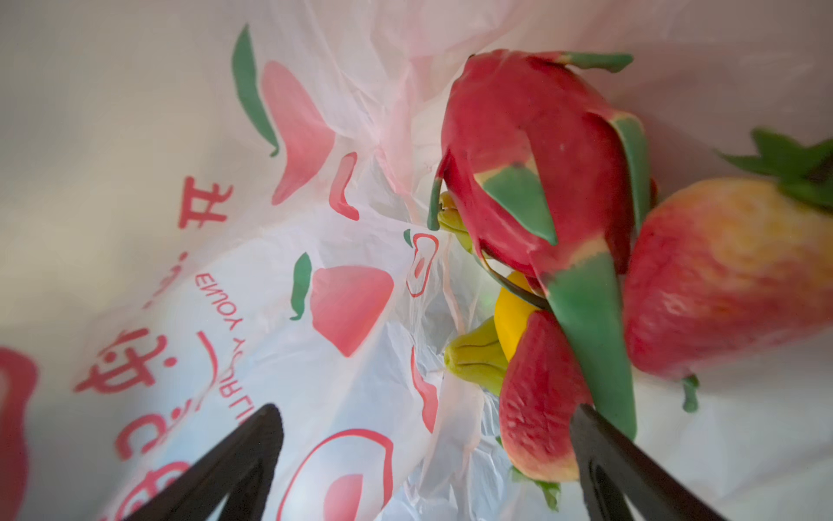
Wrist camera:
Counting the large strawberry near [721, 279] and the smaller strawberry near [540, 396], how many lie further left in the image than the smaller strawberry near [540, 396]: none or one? none
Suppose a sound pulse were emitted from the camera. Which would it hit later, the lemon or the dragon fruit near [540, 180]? the lemon
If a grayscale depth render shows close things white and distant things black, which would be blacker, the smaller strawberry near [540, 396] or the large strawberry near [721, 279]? the smaller strawberry
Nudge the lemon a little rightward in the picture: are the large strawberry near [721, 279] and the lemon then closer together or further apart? closer together
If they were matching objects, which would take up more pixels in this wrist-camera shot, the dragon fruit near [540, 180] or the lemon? the dragon fruit
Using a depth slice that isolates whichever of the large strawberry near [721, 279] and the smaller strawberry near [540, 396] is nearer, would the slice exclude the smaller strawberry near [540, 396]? yes
